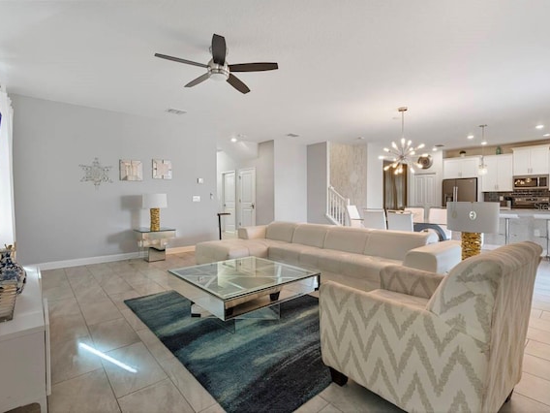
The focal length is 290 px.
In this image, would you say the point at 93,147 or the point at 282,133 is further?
the point at 282,133

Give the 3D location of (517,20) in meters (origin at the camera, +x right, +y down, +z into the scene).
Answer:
(2.13, -1.63, 2.57)

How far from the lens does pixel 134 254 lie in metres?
5.58

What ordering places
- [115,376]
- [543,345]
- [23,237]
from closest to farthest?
[115,376], [543,345], [23,237]

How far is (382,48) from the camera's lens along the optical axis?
306cm

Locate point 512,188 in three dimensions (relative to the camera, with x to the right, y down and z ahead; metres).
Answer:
(6.63, -0.50, 8.16)

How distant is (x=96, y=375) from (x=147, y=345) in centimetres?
44

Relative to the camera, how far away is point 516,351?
63.9 inches

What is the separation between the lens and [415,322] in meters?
1.44

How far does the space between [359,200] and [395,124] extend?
3043mm

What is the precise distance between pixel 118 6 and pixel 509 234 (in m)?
7.56

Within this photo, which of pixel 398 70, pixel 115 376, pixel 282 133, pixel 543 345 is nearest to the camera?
pixel 115 376

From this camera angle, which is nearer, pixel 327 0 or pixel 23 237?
pixel 327 0

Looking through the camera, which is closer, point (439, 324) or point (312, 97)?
point (439, 324)

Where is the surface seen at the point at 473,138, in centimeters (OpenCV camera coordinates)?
(522, -179, 767)

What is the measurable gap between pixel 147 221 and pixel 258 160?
3641 mm

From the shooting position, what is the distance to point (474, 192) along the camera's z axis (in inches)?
344

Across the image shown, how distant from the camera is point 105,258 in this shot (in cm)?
526

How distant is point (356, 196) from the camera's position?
8.93 m

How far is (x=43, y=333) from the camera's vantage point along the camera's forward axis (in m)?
1.55

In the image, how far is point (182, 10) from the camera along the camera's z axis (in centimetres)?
244

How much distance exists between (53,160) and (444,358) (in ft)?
19.1

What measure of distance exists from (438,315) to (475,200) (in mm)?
8978
